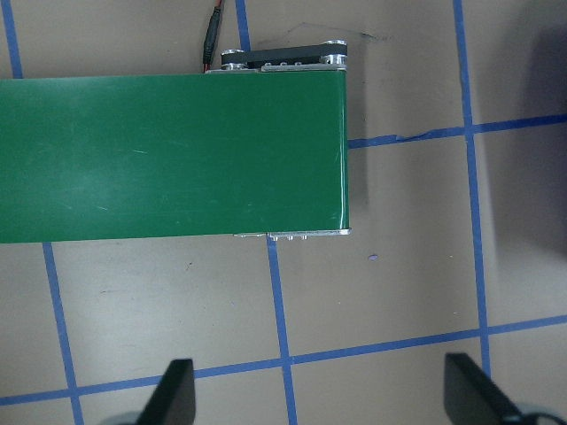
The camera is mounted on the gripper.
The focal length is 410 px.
Is the spot at 162,204 more than 0.6 m from where the picture was taken?
A: Yes
B: No
B

Compute the norm of the vector from the spot at 414,227 to the spot at 383,204.
A: 0.077 m
B: 0.046 m
B

Determine whether the spot at 275,241 is located at a distance greater than 0.3 m from the camera.
A: Yes
B: No
A

Roughly how far is the spot at 275,241 from the spot at 474,41 in the actual scene?
A: 0.317 m
B: 0.047 m
C: 0.088 m
D: 0.167 m
A

Estimate how far from the lens the spot at 474,41 is.
A: 0.457 m
B: 0.695 m
A

How far from the camera would you say the spot at 420,201 is?
A: 0.232 m
B: 0.331 m
C: 0.471 m
D: 0.163 m
C

How far is the spot at 162,204 from the spot at 420,201?
A: 0.283 m
B: 2.080 m
C: 1.070 m
D: 0.551 m
A

Quick one: depth of the spot at 414,227?
A: 0.965 m
B: 0.676 m
C: 0.474 m
D: 0.332 m
C

